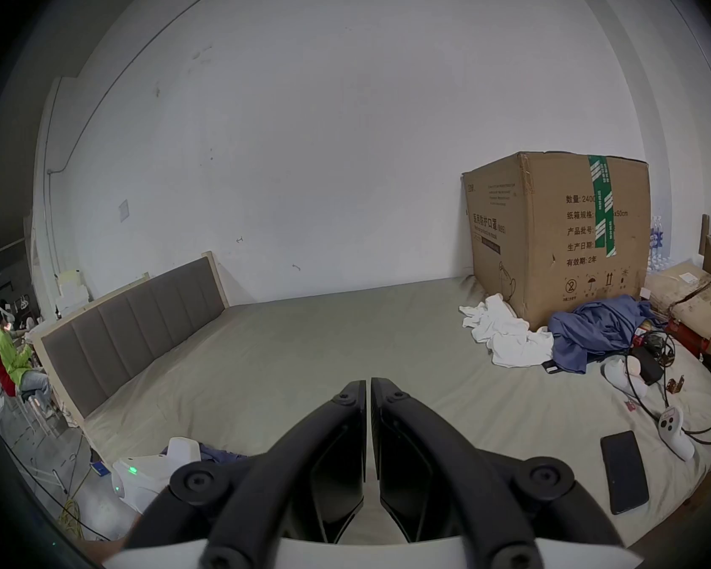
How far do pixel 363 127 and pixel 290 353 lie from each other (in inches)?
40.78

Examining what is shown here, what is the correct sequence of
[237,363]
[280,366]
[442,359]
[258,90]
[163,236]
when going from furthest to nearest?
[163,236] → [258,90] → [237,363] → [280,366] → [442,359]

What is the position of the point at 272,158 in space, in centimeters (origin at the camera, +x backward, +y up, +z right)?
(-112.0, 66.5, -45.4)

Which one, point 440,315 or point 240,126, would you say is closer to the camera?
point 440,315

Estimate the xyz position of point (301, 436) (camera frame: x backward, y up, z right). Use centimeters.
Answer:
(-6.4, -4.7, -1.7)

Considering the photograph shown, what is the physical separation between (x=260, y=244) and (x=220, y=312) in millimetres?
522

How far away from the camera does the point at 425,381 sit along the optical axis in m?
0.525

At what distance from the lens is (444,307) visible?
85.4 cm

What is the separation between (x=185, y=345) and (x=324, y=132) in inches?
49.19

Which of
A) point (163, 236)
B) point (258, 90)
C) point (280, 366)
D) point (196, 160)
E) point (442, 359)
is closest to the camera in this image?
point (442, 359)

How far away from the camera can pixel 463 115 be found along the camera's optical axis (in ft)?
2.861

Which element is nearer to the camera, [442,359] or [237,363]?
[442,359]

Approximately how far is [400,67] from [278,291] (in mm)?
1388

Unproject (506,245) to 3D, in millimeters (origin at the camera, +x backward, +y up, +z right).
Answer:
(-630, 116, 457)

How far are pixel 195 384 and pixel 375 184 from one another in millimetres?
1114

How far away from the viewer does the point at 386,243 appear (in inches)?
45.78

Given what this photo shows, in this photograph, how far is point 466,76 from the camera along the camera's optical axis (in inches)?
30.95

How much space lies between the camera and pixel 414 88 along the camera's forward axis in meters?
0.871

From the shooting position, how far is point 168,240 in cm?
144.4

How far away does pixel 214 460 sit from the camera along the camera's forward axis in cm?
37.1

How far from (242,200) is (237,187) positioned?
3.48 inches

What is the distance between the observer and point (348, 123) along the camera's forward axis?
99.3 cm

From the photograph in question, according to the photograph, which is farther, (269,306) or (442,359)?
(269,306)
